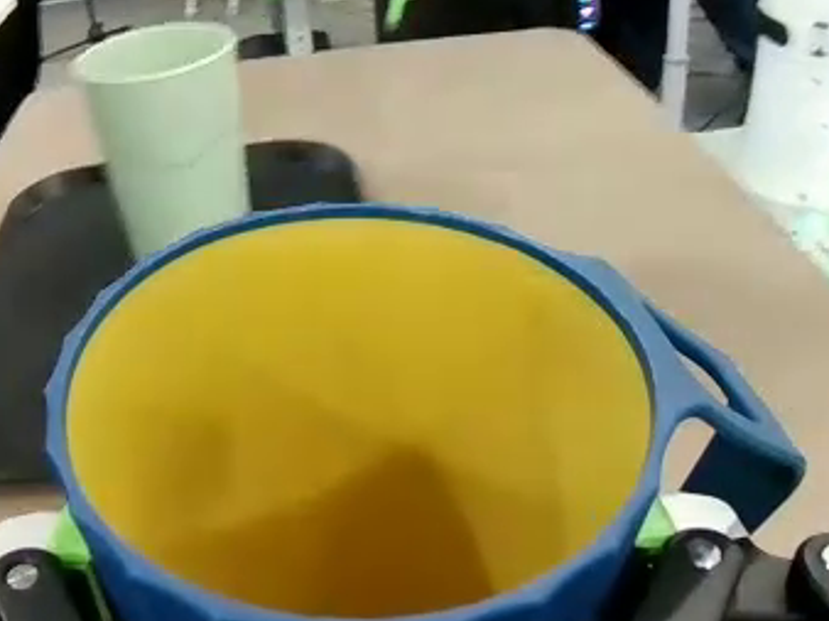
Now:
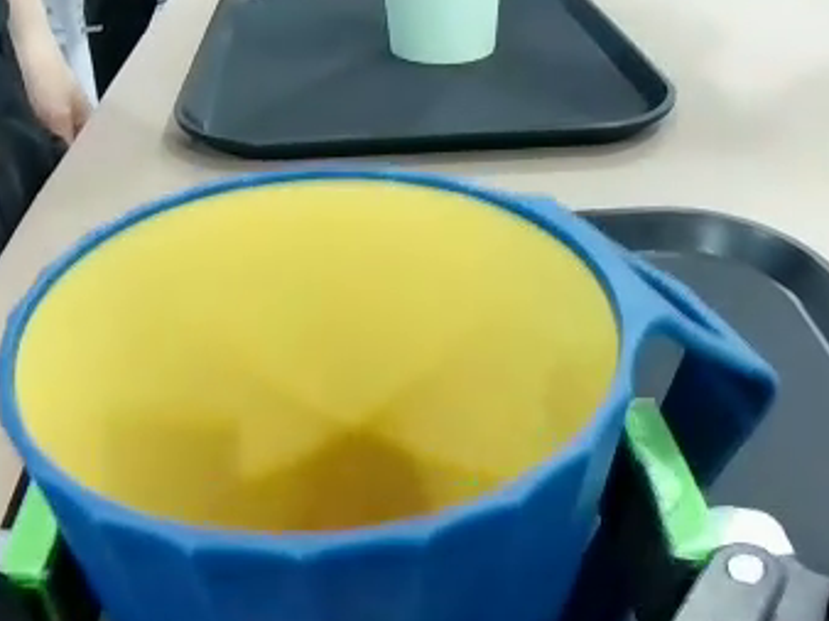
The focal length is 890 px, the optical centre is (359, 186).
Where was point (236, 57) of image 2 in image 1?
[2, 322]
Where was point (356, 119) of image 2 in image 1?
hidden
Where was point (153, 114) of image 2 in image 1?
out of view
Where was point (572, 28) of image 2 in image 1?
hidden
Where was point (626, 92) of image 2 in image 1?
hidden
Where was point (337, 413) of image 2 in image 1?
out of view
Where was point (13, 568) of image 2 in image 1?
on the gripper
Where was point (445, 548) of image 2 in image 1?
on the gripper
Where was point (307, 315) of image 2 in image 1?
out of view
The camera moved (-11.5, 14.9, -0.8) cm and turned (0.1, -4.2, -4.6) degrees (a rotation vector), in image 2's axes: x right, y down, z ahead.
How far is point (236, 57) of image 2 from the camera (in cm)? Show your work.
Same point in image 1: (2, 322)
Lens distortion: too large to triangulate
Depth ≈ 54.8 cm
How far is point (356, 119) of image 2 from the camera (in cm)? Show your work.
Same point in image 1: hidden, so can't triangulate
Depth ≈ 45.5 cm
